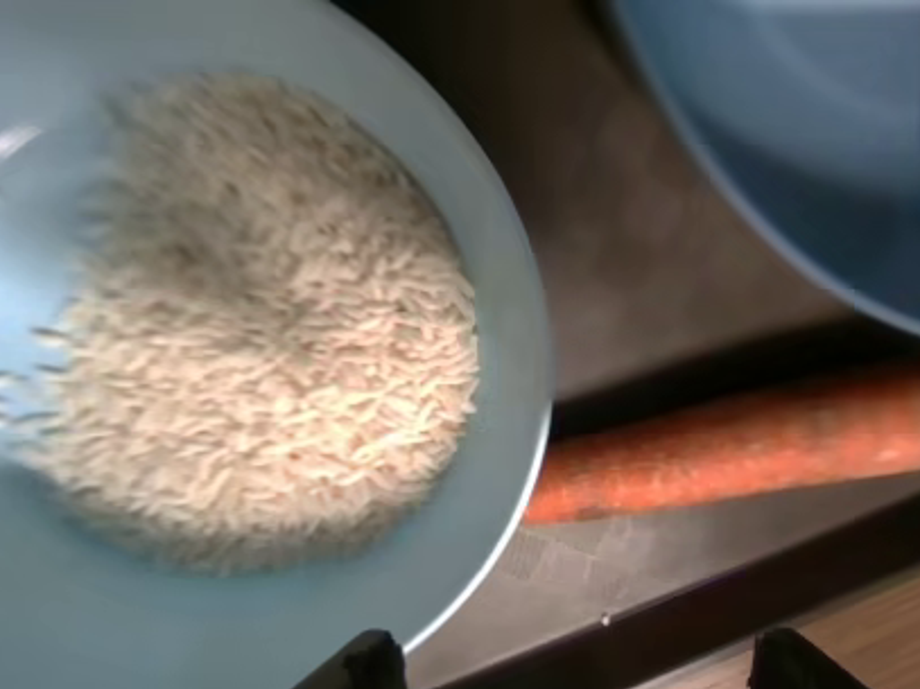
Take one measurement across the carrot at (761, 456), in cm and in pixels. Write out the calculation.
True size ≈ 2.2 cm
Endpoints: (752, 395), (767, 491)
Size in the image = sqrt((767 - 752)^2 + (491 - 395)^2) = 97 px
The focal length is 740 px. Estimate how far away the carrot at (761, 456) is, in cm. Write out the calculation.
Depth = focal length * true size / size in the image = 740 * 2.2 / 97 = 16.8 cm
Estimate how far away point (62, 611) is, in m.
0.139
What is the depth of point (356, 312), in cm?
14.3
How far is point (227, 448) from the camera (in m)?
0.144
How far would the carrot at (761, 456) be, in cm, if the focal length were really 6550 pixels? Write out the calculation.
Depth = focal length * true size / size in the image = 6550 * 2.2 / 97 = 148.6 cm
